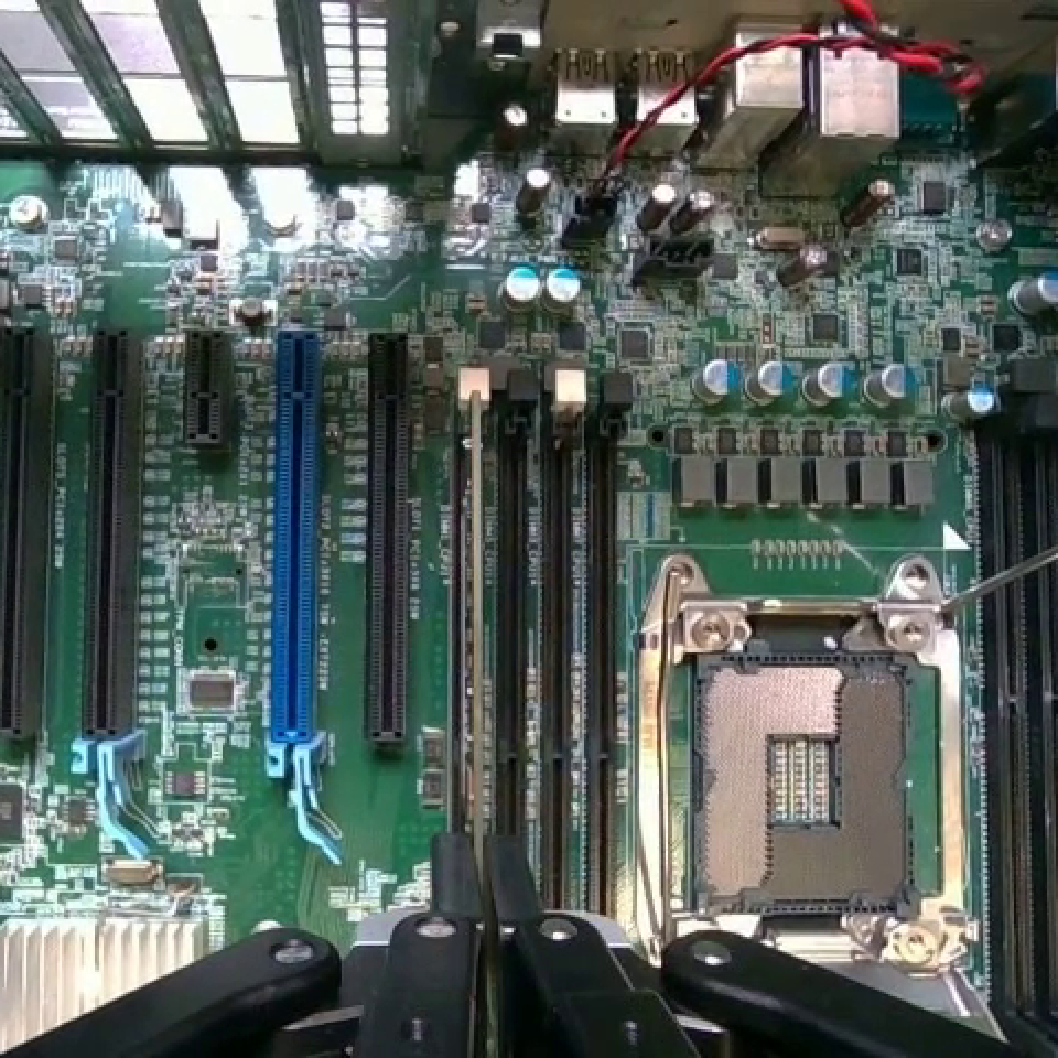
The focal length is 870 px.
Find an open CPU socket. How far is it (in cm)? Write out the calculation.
Location: (796, 772)
Edges: (634, 784), (963, 787)
Apparent size = sqrt((963 - 634)^2 + (787 - 784)^2) = 329 px
Physical size ≈ 7.8 cm
Depth = focal length * physical size / apparent size = 870 * 7.8 / 329 = 20.6 cm
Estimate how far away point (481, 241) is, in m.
0.205
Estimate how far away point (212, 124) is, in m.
0.189
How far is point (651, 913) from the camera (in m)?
0.195
